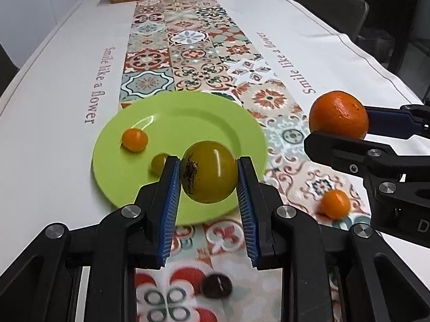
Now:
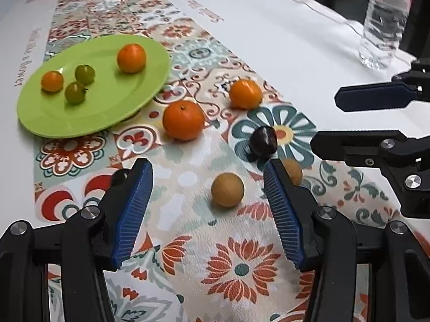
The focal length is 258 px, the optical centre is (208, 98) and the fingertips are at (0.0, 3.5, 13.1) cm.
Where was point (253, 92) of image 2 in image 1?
[343, 205]
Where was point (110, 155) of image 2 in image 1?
[199, 247]
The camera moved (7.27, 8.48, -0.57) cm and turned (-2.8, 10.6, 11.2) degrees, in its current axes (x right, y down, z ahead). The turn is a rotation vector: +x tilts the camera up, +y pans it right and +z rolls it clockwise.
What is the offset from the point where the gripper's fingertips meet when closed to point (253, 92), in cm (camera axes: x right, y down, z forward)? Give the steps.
Same point in image 1: (343, 205)
Lens distortion: too large to triangulate
Depth by eye ≈ 26.6 cm
Right of the camera = (x - centre x) · depth / focal length = (253 - 208) · 26.6 / 258 = 4.6 cm
Down from the camera = (y - centre y) · depth / focal length = (92 - 98) · 26.6 / 258 = -0.6 cm
Offset = (right, down, depth) - fingertips = (4.6, -0.6, 26.6) - (0.0, 3.5, 13.1) = (4.6, -4.1, 13.5) cm
Is that point where the fingertips would close? no
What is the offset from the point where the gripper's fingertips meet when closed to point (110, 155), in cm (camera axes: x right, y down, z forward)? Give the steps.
Same point in image 1: (199, 247)
Lens distortion: too large to triangulate
Depth by eye ≈ 23.6 cm
Right of the camera ≈ -9.6 cm
Down from the camera ≈ 5.6 cm
Offset = (right, down, depth) - fingertips = (-9.6, 5.6, 23.6) - (0.0, 3.5, 13.1) = (-9.6, 2.1, 10.5) cm
Is that point where the fingertips would close? no
